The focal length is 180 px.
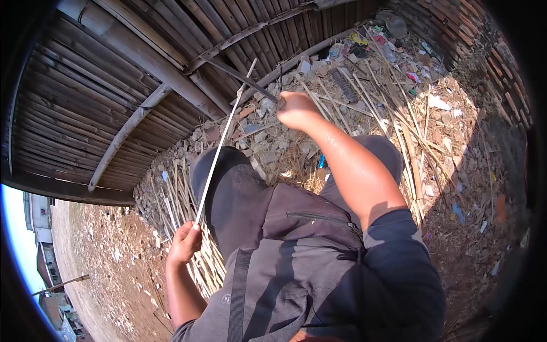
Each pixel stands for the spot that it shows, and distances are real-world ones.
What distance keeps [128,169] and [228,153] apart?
1.005 metres

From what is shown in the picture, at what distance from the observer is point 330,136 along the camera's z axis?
32.6cm

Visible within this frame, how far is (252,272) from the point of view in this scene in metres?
0.269

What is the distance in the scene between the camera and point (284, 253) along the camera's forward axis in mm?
302

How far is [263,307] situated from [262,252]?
144mm

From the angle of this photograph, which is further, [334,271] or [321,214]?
[321,214]

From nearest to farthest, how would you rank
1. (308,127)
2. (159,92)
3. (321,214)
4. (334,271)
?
(334,271), (321,214), (308,127), (159,92)

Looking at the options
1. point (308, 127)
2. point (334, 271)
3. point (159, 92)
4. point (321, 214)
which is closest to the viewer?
point (334, 271)

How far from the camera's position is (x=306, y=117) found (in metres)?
0.355

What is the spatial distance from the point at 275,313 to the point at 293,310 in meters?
0.025

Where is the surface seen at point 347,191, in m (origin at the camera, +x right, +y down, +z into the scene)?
(0.149, 0.045, 0.317)

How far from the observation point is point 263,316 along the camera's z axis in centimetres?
17.2

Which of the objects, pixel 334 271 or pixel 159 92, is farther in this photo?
pixel 159 92

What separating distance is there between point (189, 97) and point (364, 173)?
709mm

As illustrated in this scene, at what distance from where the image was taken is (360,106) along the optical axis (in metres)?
0.738

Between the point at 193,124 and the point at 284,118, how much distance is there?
26.79 inches

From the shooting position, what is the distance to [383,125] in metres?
0.687

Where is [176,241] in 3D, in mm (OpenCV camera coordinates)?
(-232, 179, 355)

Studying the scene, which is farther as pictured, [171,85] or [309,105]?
[171,85]

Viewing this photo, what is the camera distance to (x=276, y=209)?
29.8 centimetres

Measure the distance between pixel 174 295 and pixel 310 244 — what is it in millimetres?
353

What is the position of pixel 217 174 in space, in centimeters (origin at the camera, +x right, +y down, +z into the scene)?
(-12.8, 1.4, 40.7)

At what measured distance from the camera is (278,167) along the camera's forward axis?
78.0 cm
